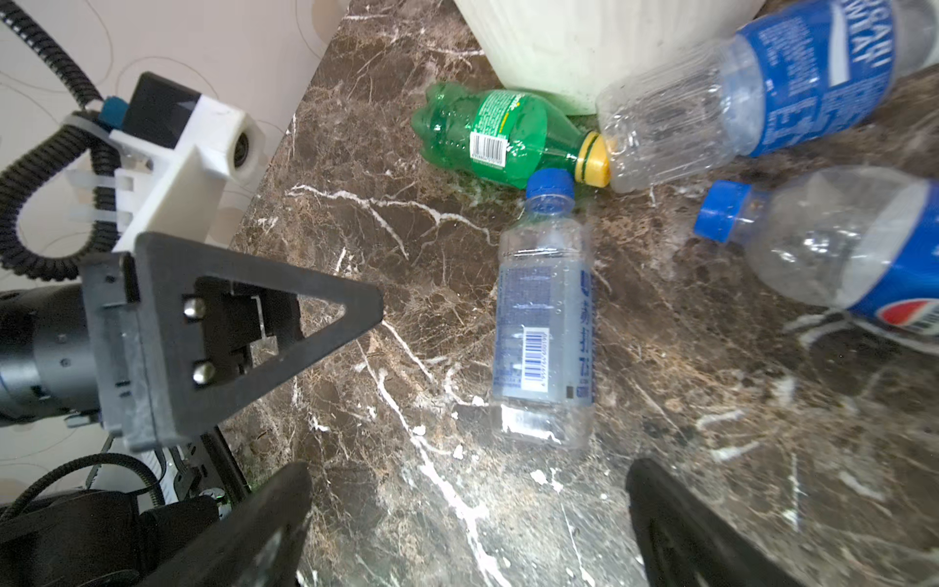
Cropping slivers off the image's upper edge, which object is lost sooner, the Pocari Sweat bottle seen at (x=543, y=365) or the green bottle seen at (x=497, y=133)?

the green bottle

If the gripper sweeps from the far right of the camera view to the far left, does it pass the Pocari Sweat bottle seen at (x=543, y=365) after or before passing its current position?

before

